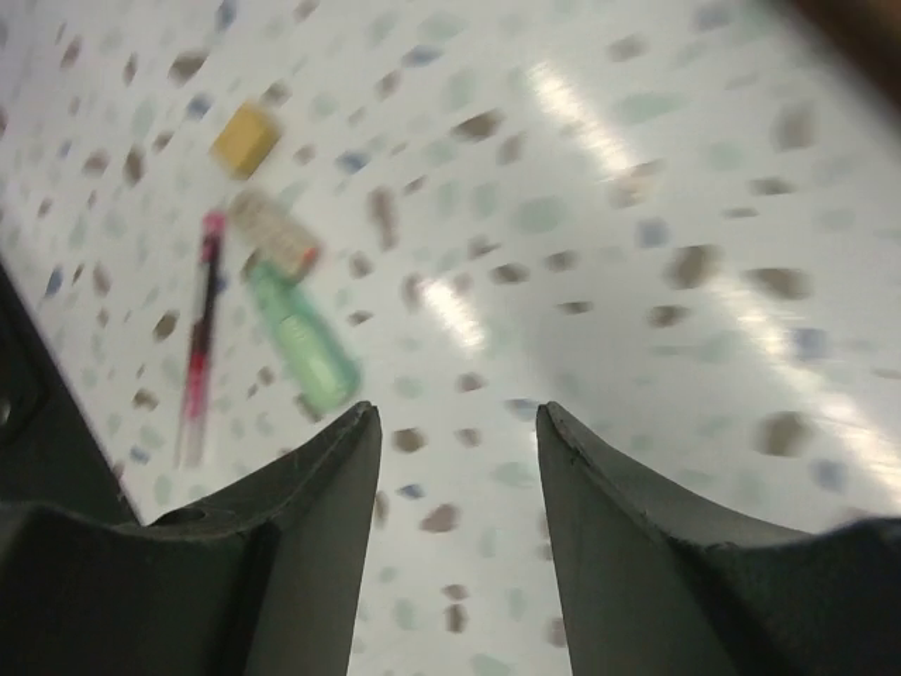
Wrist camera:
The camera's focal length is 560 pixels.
- Would a 230mm advance of the TCP along its approach vector fall short of the tan rectangular eraser @ column 248, row 137?
- No.
- Identify whether the tan rectangular eraser @ column 248, row 137 is left or right of the gripper in the image. Reply in plain English.
- Confirmed: left.
